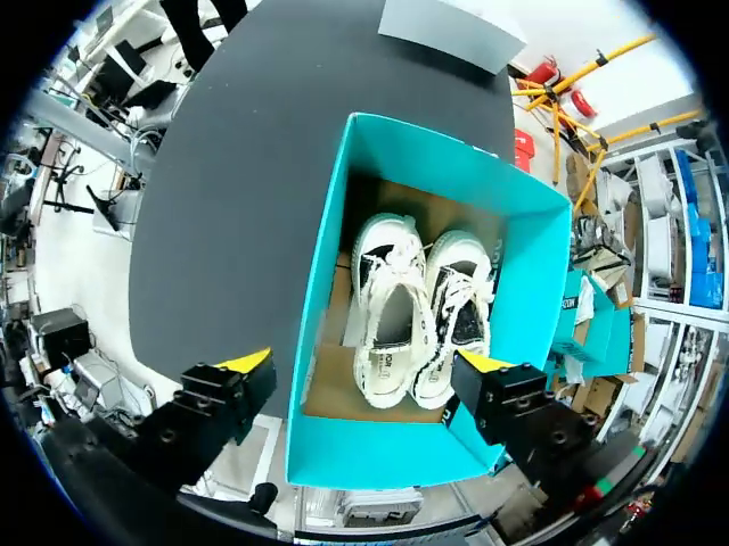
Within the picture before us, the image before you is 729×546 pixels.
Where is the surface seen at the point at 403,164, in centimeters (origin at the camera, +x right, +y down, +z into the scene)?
(4.4, -12.8, 26.5)

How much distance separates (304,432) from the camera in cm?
28.8

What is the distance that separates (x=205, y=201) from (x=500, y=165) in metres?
0.404

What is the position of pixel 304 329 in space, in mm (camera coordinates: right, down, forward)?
(-50, 46, 182)

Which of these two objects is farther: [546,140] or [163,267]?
[546,140]

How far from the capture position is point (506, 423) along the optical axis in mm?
58

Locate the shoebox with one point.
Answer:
(325, 283)

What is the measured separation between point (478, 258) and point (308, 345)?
0.793ft

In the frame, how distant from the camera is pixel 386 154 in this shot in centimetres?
24.7

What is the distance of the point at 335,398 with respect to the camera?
336 millimetres

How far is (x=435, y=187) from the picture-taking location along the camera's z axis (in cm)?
31.4

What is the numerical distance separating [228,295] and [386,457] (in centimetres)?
33.2

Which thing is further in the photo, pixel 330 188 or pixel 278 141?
pixel 278 141

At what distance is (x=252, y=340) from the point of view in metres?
0.321

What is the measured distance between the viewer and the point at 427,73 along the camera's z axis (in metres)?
0.342

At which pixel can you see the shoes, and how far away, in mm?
(393, 308), 299 mm

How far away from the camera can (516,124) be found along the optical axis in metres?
1.183

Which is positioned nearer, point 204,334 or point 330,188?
point 330,188

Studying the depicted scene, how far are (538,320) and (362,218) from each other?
27.8cm
